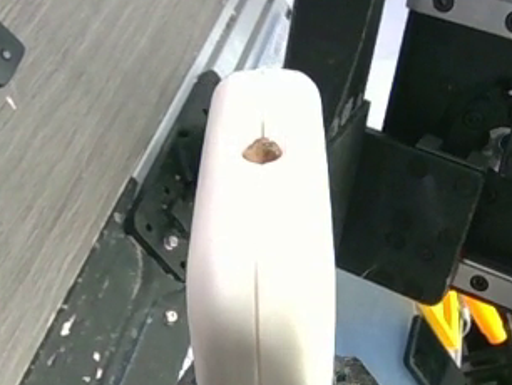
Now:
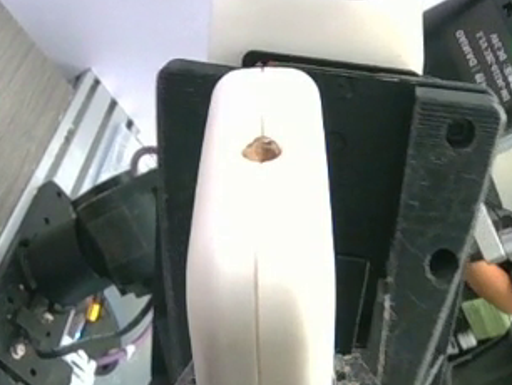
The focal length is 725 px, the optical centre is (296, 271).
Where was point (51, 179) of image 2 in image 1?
[210, 68]
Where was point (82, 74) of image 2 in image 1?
out of view
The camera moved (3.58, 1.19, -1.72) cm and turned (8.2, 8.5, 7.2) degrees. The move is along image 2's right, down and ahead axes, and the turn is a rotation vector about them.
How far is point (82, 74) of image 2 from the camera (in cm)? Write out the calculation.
In image 1: out of view, so can't triangulate
Estimated depth ~ 79.7 cm
